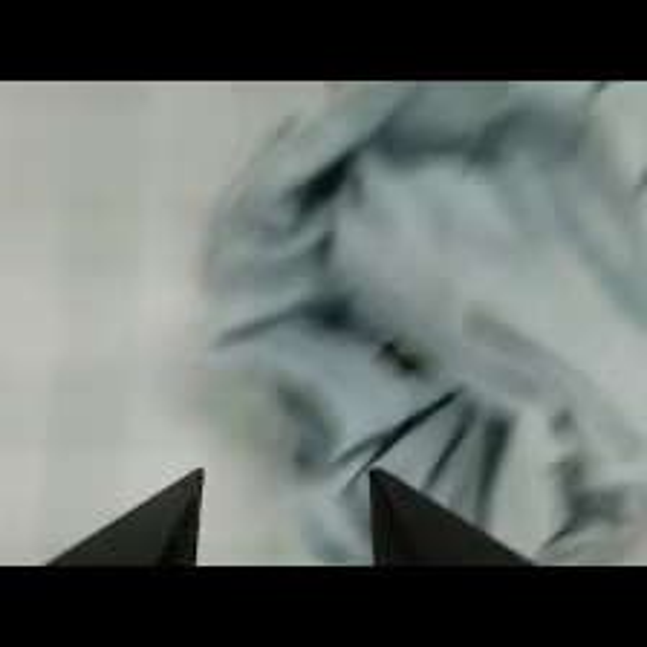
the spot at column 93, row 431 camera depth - 12.4 inches
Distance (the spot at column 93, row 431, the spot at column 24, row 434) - 1.3 inches
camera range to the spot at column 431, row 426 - 12.4 inches
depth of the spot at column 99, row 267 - 12.5 inches
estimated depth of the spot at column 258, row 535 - 12.3 inches
